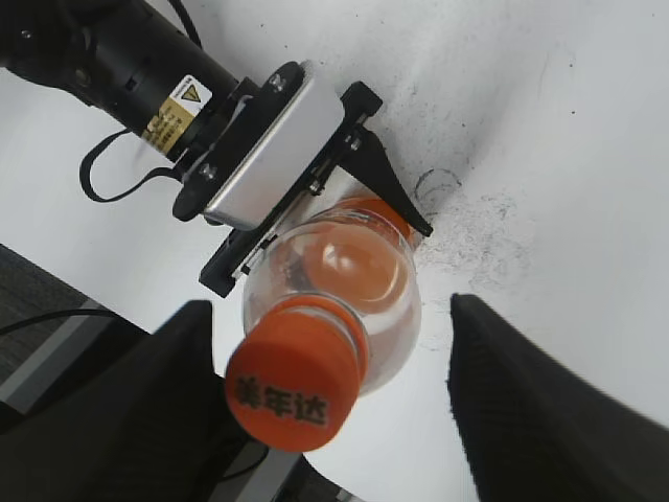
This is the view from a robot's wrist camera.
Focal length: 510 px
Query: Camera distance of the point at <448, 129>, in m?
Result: About 0.328 m from the camera.
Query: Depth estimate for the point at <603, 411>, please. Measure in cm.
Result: That's 7.4 cm.
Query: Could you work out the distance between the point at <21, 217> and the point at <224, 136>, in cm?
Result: They're about 25.0 cm apart.
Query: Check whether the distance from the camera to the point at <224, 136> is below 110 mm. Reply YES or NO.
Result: NO
